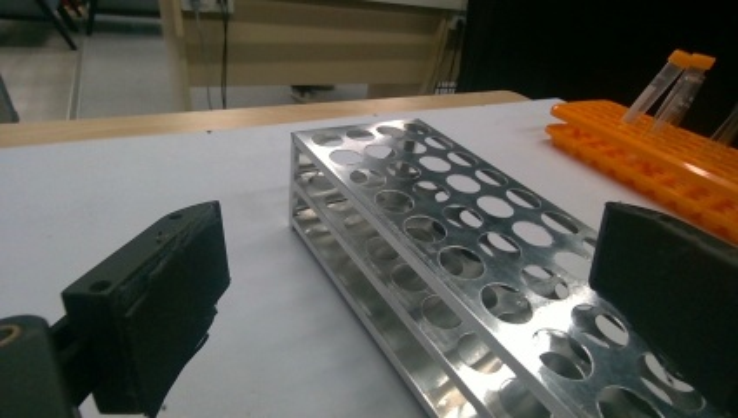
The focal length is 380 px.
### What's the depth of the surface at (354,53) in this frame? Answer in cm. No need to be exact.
165 centimetres

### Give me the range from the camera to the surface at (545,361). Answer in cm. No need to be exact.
12 centimetres

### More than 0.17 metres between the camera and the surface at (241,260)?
Yes

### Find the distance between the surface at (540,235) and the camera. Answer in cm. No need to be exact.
18 centimetres

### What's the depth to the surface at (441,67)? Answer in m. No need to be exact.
1.84 metres

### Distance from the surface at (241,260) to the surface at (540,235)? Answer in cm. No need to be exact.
17 centimetres

